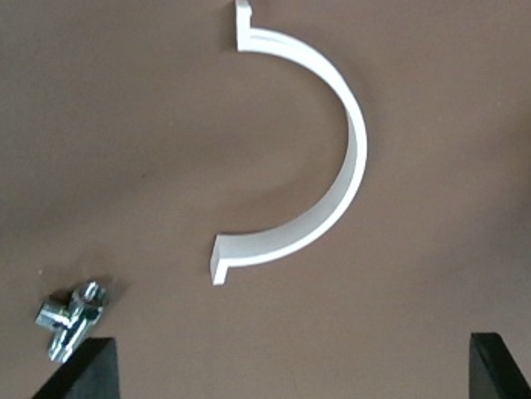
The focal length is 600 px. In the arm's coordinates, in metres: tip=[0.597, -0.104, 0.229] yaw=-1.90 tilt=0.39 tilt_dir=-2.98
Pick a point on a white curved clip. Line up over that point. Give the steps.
White curved clip: pixel (235, 250)
Going straight down, the gripper lands at: (245, 69)
Error right in the image ~ -0.017 m
Error up in the image ~ -0.125 m
Image right, in the arm's axes = (cos(yaw), sin(yaw)) = (cos(-1.90), sin(-1.90)) = (-0.323, -0.946)
Image up, in the arm's axes = (-sin(yaw), cos(yaw)) = (0.946, -0.323)
Move = error right * image right + error up * image up = -0.017 * (-0.323, -0.946) + (-0.125) * (0.946, -0.323) = (-0.113, 0.056) m
Goal = tip + move = (0.597, -0.104) + (-0.113, 0.056) = (0.484, -0.048) m
Length of the move = sqrt((-0.113)**2 + 0.056**2) = 0.126 m
Lined up before moving (within 0.02 m)? 0.126 >= 0.02, so no
